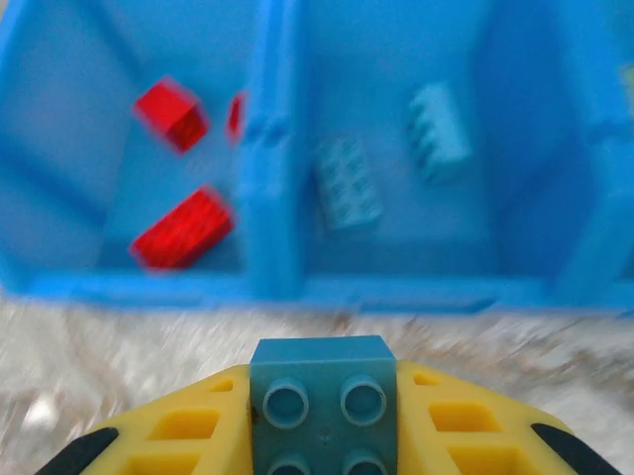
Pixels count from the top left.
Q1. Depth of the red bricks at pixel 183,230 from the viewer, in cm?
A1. Approximately 25 centimeters.

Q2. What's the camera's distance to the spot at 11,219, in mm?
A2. Approximately 202 millimeters.

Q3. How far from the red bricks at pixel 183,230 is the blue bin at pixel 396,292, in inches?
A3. Approximately 6 inches.

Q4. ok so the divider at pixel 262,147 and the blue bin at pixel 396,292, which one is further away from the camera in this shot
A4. The blue bin.

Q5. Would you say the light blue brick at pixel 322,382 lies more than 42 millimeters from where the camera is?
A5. Yes.

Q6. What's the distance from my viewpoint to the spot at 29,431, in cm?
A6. Approximately 24 centimeters.

